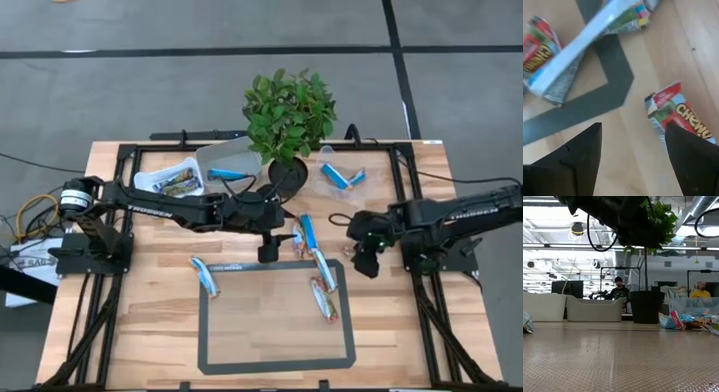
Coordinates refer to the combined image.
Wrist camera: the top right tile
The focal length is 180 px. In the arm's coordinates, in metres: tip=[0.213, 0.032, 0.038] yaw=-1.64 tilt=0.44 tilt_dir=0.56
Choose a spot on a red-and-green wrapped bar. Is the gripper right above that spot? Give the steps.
Red-and-green wrapped bar: pixel (681, 121)
Where the gripper would land: (645, 118)
Offset right in the picture ≈ 0.030 m
Offset up in the picture ≈ 0.001 m
Picture right, in the arm's axes = (cos(yaw), sin(yaw)) = (cos(-1.64), sin(-1.64)) = (-0.069, -0.998)
Picture up, in the arm's axes = (-sin(yaw), cos(yaw)) = (0.998, -0.069)
Move = offset right * picture right + offset up * picture up = 0.030 * (-0.069, -0.998) + 0.001 * (0.998, -0.069) = (-0.001, -0.030) m
New position = tip + move = (0.213, 0.032) + (-0.001, -0.030) = (0.212, 0.002) m
Distance to move = sqrt((-0.001)^2 + (-0.030)^2) = 0.030 m
Lined up (within 0.02 m)? 0.030 >= 0.02, so no
